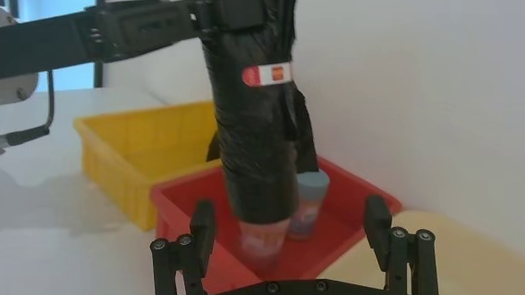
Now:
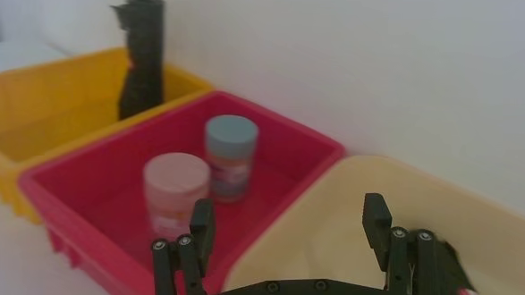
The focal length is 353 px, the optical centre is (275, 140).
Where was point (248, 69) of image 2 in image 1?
[321, 129]
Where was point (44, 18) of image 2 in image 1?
[149, 71]
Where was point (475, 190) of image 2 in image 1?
[522, 255]
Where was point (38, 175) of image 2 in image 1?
[165, 190]
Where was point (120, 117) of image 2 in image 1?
[209, 157]
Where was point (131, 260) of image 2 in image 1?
[237, 262]
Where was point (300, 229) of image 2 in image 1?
[362, 265]
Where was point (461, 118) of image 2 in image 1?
[509, 187]
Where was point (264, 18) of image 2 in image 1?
[341, 89]
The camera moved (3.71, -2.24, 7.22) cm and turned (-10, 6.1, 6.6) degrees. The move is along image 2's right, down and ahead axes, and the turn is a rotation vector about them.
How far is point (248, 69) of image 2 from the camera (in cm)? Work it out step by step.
In image 1: (321, 129)
Lens distortion: small
With the camera's turn undone = (321, 129) rotated by (10, -6.1, -6.6) degrees = (279, 64)
Disparity in x = 279 - 248 = 31 px
Pixels from centre = 279 - 275 = 4 px
Depth = (focal length * move right - pixels from centre * move ahead) / disparity = (353 * 3.71 - 4 * 7.22) / 31 = (1309.63 - 28.88) / 31 = 1280.75 / 31 = 41.3 cm
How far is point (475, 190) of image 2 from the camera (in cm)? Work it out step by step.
In image 1: (522, 255)
Lens distortion: small
With the camera's turn undone = (522, 255) rotated by (10, -6.1, -6.6) degrees = (470, 161)
Disparity in y = 161 - 190 = -29 px
Pixels from centre = 161 - 140 = 21 px
Depth = (focal length * move down - pixels from centre * move ahead) / disparity = (353 * (-2.24) - 21 * 7.22) / (-29) = (-790.72 - 151.62) / (-29) = -942.34 / (-29) = 32.5 cm
